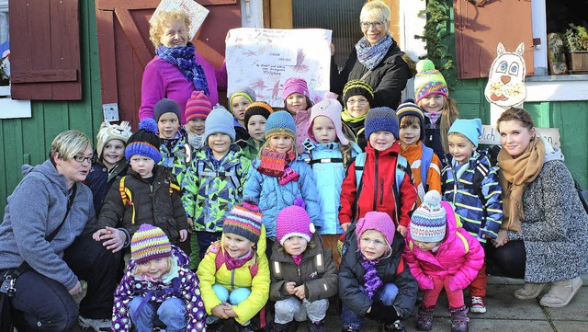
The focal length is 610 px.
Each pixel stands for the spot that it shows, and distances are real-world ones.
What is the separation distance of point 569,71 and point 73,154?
4073mm

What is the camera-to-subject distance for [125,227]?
3.90 metres

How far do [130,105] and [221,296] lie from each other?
99.3 inches

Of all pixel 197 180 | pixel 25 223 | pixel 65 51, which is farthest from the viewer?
pixel 65 51

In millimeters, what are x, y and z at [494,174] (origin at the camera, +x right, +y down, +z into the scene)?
(1323, 54, 4016)

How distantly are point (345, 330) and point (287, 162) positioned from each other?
44.9 inches

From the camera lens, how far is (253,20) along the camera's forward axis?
5.49 meters

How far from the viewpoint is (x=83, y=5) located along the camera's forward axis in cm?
552

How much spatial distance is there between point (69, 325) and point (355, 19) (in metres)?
3.81

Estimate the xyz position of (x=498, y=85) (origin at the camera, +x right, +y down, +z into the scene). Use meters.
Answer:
(1.59, -0.63, 4.75)

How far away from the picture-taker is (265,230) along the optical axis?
12.2 ft

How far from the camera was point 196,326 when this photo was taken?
340cm

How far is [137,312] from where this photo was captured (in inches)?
133

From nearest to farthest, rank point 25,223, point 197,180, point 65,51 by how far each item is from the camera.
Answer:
point 25,223 → point 197,180 → point 65,51

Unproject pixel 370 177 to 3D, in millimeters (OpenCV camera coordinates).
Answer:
(495, 71, 3932)

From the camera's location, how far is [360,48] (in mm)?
4871

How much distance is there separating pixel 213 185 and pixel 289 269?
0.84m

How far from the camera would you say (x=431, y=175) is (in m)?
4.08

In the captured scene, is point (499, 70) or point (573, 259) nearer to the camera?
point (573, 259)

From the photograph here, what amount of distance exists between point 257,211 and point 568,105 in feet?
9.92

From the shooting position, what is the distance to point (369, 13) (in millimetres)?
4707

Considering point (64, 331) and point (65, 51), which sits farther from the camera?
point (65, 51)

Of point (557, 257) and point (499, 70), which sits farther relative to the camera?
point (499, 70)
